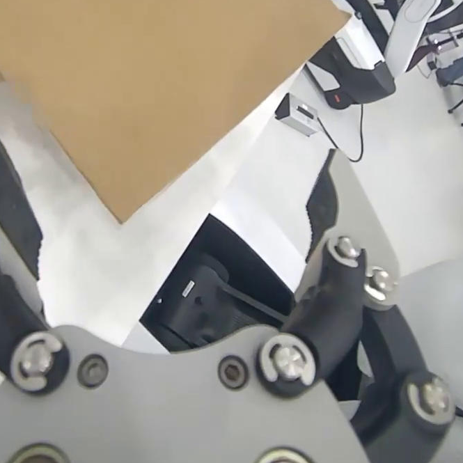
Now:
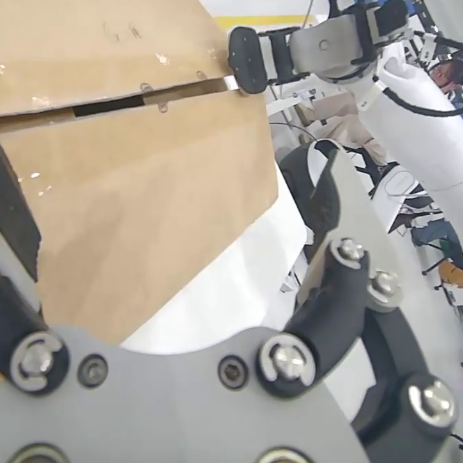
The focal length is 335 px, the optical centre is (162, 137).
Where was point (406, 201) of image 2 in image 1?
[428, 26]
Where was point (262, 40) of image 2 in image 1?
out of view
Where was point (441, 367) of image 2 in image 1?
out of view
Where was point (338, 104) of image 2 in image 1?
out of view
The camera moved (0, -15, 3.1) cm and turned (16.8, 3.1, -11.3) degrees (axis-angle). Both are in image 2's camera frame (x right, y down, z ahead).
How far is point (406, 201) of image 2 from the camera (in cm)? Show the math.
Match in image 1: (428, 26)
Lens distortion: too large to triangulate
Depth by eye: about 176.2 cm
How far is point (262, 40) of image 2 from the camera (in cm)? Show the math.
Match in image 1: out of view, so can't triangulate
Depth by eye: about 29.6 cm
